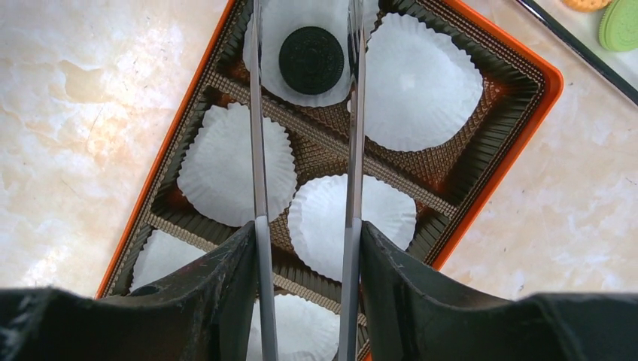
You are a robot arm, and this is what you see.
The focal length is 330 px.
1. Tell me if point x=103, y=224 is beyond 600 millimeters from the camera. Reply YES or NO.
NO.
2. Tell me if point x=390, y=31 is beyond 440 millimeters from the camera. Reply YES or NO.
NO.
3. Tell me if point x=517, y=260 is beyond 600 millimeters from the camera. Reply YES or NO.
NO.
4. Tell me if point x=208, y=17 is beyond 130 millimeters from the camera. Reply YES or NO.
YES.
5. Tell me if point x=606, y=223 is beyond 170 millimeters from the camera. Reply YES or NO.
YES.
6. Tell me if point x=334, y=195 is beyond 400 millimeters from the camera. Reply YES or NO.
NO.
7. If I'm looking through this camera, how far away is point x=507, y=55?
Around 203 millimeters.
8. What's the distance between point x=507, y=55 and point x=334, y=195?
Around 148 millimeters.
